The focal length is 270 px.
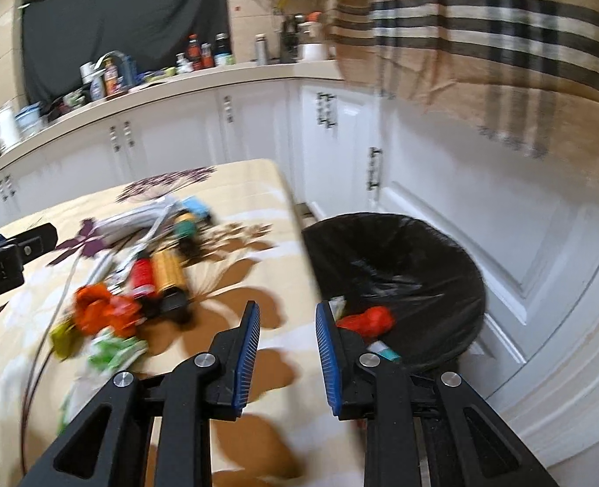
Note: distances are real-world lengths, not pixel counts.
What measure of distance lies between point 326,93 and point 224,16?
1.06m

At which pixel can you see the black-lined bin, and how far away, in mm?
(375, 223), 421 mm

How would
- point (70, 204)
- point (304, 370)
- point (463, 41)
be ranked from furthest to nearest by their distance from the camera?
point (70, 204) > point (463, 41) > point (304, 370)

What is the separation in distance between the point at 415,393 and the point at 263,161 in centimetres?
40.4

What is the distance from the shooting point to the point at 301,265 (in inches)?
8.68

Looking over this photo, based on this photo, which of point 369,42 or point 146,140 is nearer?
point 369,42

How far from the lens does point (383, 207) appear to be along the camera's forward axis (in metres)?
0.69

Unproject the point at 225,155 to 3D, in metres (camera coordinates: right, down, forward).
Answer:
(-0.323, -0.389, 1.118)

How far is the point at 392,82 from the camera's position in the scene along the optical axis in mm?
417

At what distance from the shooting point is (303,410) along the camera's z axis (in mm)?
127

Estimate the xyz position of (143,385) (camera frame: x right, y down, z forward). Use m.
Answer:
(-0.048, 0.045, 0.066)

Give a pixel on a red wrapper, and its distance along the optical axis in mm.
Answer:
(368, 319), 367 mm

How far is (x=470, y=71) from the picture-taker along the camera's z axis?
0.839 feet

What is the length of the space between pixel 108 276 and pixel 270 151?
106.1 centimetres

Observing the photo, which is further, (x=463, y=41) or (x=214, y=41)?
(x=214, y=41)

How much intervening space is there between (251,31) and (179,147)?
35.42 inches

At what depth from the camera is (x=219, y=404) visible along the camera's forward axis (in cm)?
6.3

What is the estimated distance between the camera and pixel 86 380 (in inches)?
4.25

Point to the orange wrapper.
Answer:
(99,306)

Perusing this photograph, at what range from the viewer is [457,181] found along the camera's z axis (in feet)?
1.37
